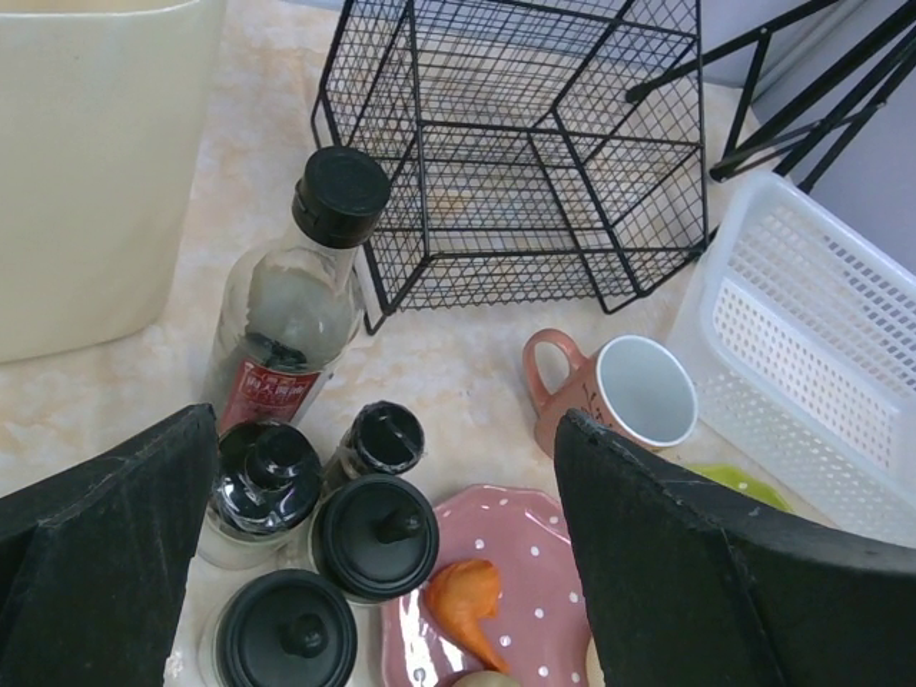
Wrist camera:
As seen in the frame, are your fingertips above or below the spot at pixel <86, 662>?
In the frame, the fingertips are above the spot at pixel <86, 662>.
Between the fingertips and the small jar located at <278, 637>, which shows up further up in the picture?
The fingertips are further up in the picture.
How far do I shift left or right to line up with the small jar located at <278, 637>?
It comes to 4.4 cm to the left.
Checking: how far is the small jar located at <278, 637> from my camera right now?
The camera is 26.9 cm from the small jar located at <278, 637>.
